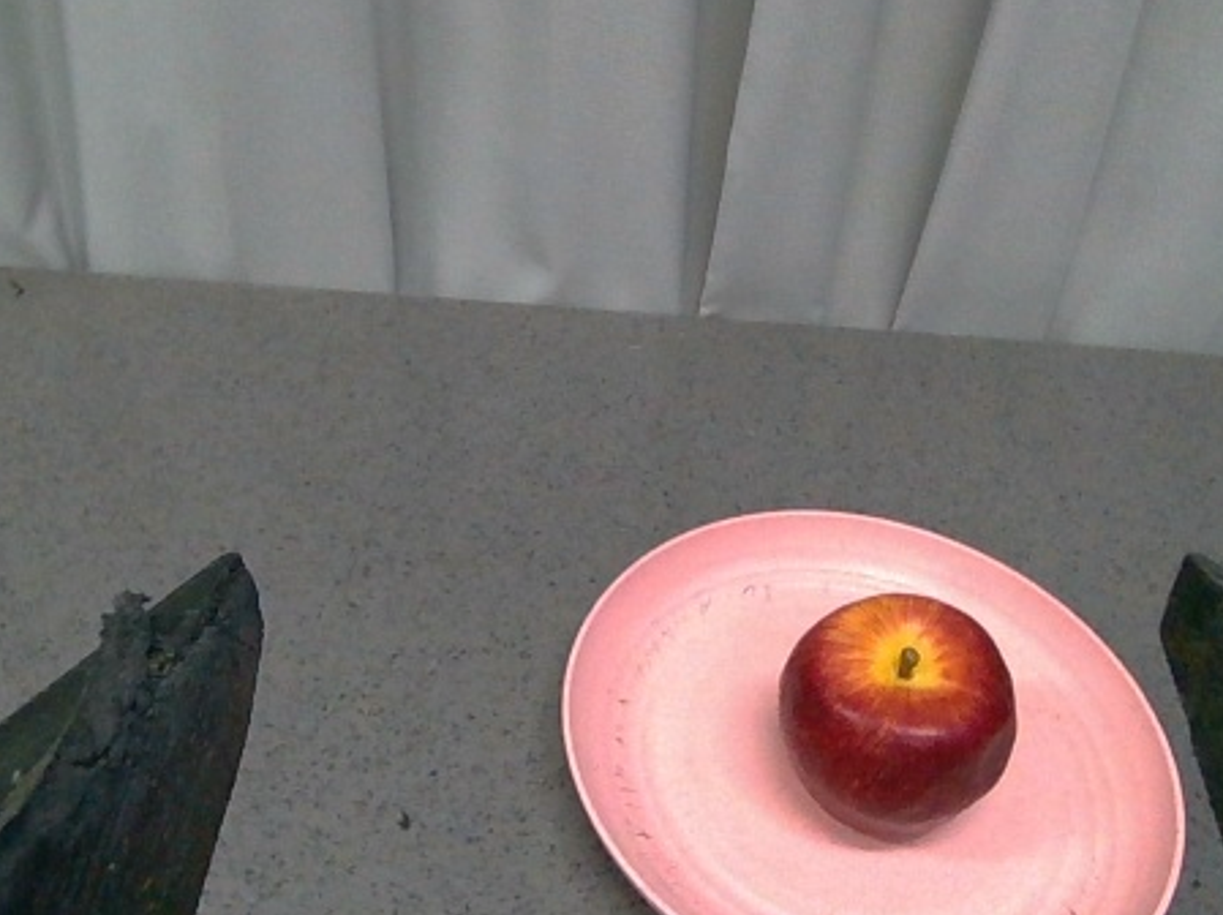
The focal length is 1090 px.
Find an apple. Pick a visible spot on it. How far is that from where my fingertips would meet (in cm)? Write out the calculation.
Where the fingertips would meet: pixel (710, 589), depth ≈ 10.2 cm
Apple: pixel (894, 687), depth ≈ 36.1 cm
Ahead = object depth - fingertip depth = 36.1 - 10.2 = 25.9 cm
Right of the fingertips ≈ 8.8 cm
Down from the fingertips ≈ 8.0 cm
Total distance = √(ahead² + right² + down²) = √(25.9² + 8.8² + 8.0²) = 28.5 cm
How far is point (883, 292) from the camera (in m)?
0.705
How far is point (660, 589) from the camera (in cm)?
47.0
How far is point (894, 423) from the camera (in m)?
0.625
